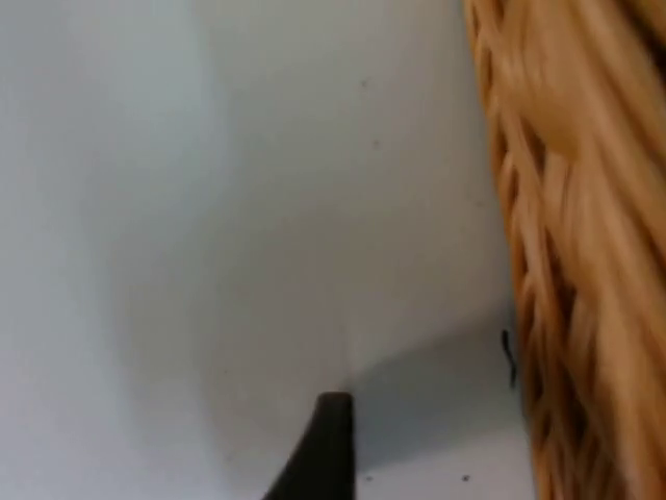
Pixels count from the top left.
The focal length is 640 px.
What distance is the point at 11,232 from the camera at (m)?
Approximately 0.106 meters
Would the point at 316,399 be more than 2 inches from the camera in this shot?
Yes
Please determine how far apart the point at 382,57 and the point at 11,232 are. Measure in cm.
Approximately 7.0 centimeters
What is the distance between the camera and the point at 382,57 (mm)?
Approximately 115 millimeters
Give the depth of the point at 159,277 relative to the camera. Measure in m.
Approximately 0.113 meters
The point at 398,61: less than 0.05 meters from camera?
No
